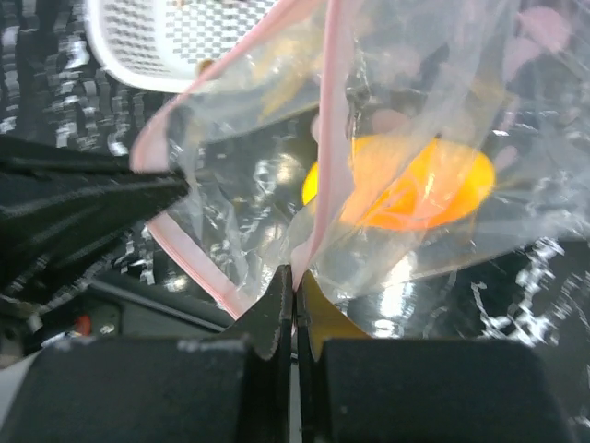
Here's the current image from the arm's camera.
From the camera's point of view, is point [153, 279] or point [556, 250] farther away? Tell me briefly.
Farther: point [153, 279]

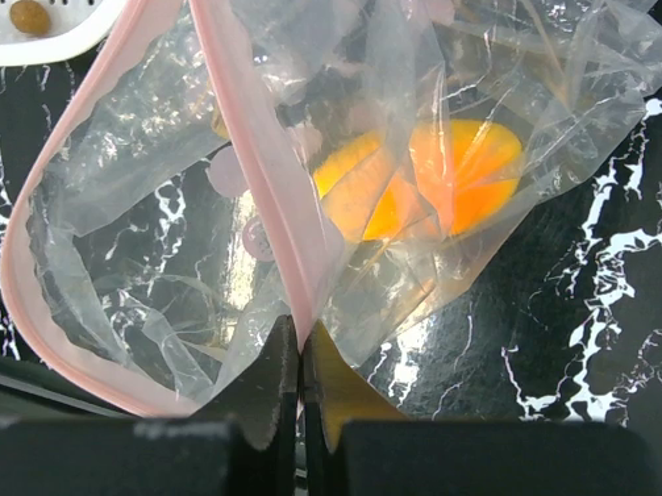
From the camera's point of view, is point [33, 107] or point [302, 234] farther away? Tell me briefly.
Farther: point [33, 107]

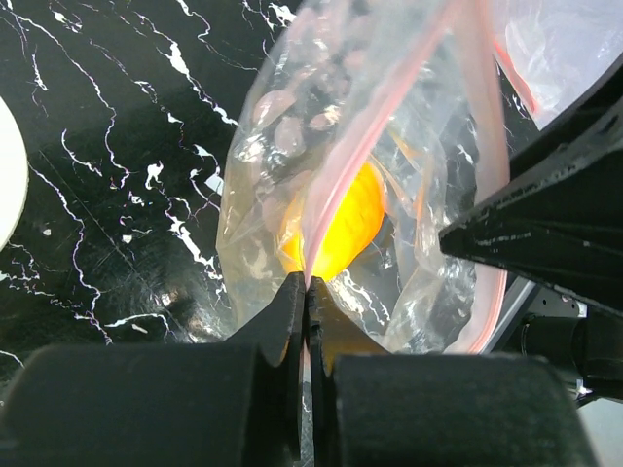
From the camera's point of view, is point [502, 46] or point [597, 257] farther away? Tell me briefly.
Farther: point [502, 46]

